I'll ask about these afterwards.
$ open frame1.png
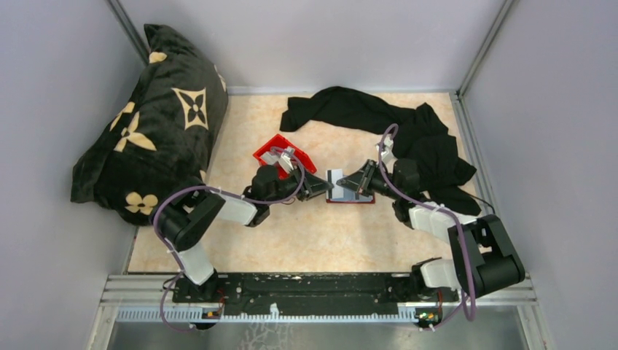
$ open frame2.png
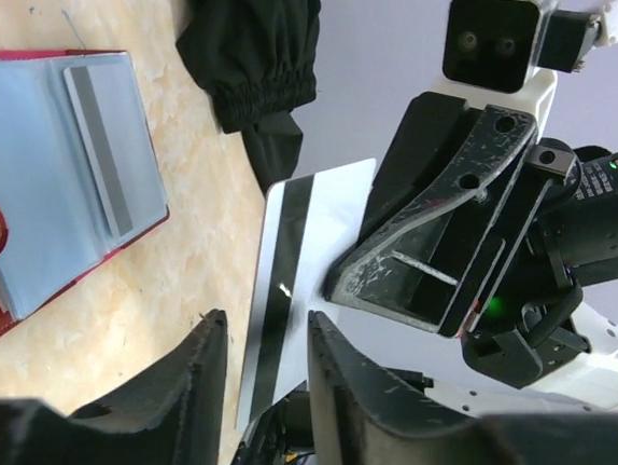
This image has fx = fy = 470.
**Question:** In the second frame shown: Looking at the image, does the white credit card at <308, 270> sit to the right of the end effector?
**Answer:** yes

